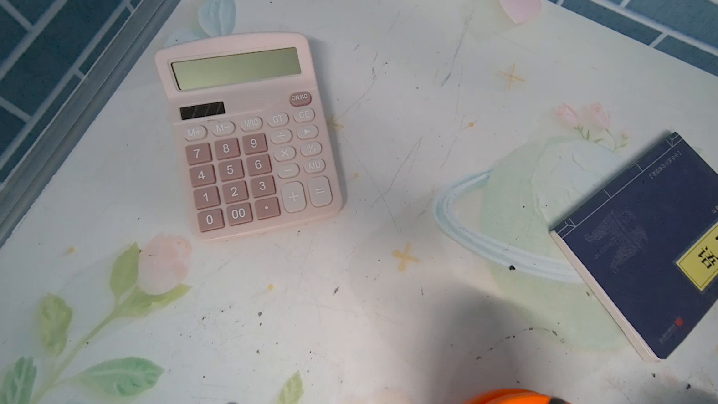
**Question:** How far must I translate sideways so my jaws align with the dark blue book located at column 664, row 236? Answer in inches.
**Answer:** It's 9.8 inches to the right.

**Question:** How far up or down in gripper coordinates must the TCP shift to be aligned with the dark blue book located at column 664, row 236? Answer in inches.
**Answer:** It's 1.9 inches down in the gripper's frame.

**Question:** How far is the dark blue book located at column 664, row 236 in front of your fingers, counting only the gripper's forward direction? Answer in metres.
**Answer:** Approx. 0.186 metres.

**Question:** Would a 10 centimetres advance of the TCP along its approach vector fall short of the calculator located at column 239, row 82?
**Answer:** yes

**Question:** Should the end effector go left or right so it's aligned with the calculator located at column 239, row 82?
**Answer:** Should be left.

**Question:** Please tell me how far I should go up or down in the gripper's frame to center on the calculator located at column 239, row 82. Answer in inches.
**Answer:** The gripper should go 2.9 inches up.

